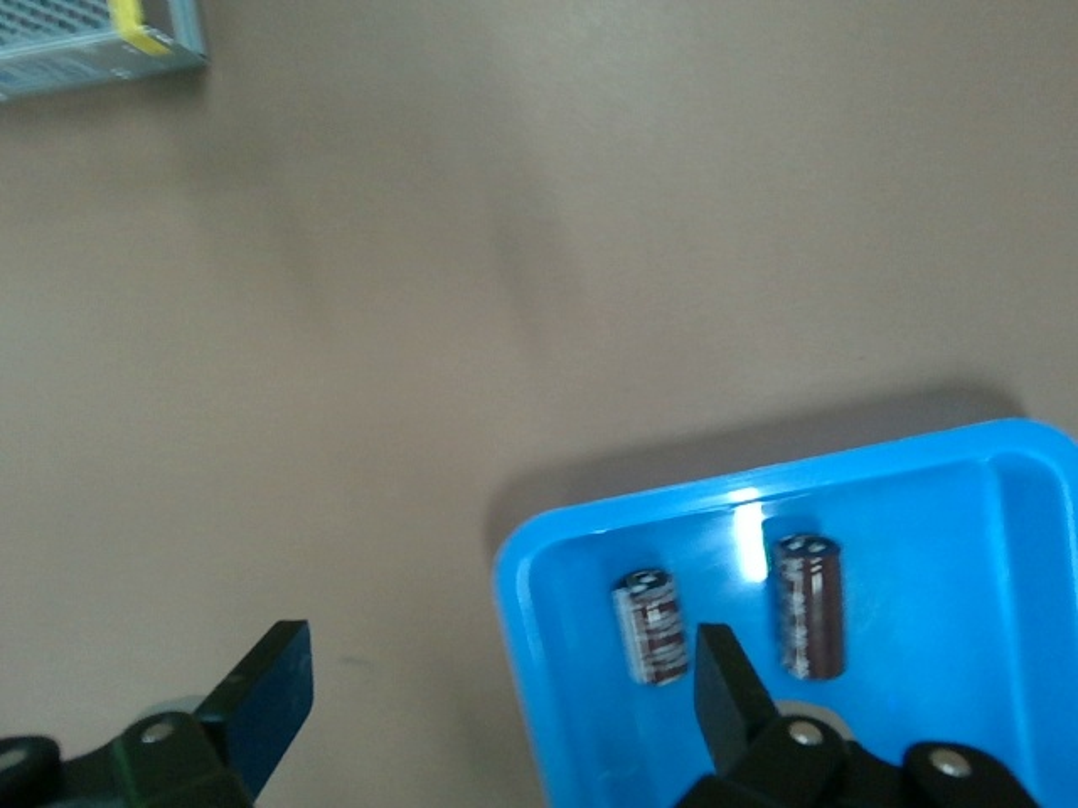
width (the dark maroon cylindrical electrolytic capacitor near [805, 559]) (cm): 3
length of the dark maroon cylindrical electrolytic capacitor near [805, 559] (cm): 7
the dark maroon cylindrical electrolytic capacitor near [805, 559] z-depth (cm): 29
